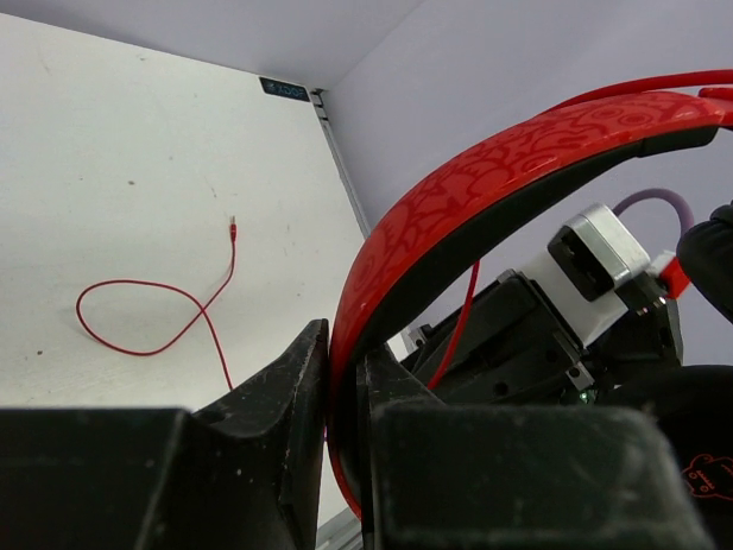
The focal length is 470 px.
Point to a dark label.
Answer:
(284,88)

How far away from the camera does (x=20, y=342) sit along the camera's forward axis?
43.3 centimetres

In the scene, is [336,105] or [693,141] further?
[336,105]

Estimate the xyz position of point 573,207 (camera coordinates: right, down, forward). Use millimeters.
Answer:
(305, -100, 690)

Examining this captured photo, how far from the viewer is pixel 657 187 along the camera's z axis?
61.8 cm

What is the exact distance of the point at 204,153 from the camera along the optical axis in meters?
0.663

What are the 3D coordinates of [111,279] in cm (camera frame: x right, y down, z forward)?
(-28.4, 0.5, 51.1)

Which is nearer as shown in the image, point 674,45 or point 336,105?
point 674,45

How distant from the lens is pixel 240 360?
1.924 feet

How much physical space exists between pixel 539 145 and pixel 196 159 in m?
0.632

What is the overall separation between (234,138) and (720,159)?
657 millimetres

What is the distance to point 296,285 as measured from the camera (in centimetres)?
69.5

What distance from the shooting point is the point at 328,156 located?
2.822ft

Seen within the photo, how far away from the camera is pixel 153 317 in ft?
1.739

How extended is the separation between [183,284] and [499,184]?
1.766ft

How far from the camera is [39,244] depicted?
474 mm

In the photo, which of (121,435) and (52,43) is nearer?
(121,435)

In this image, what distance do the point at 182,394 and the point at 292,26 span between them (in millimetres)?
579
